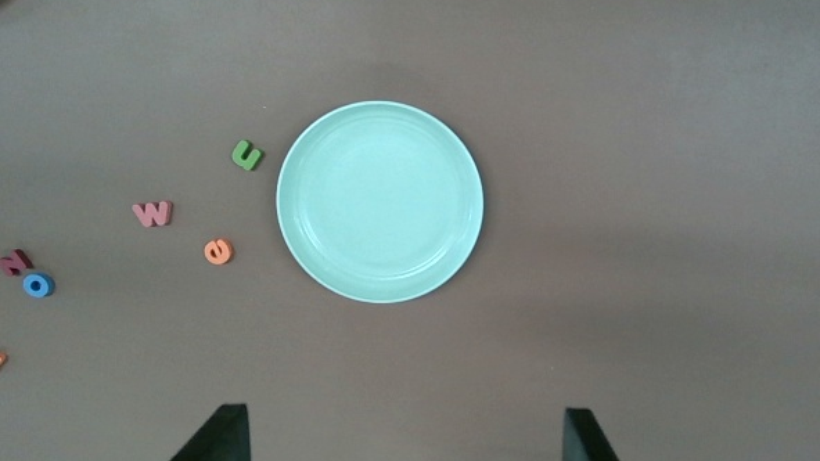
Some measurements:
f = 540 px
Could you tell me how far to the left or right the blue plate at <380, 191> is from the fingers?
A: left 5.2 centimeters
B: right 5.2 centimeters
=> A
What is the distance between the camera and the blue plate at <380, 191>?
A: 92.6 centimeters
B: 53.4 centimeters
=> B
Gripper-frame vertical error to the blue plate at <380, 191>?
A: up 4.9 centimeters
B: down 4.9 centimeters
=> A
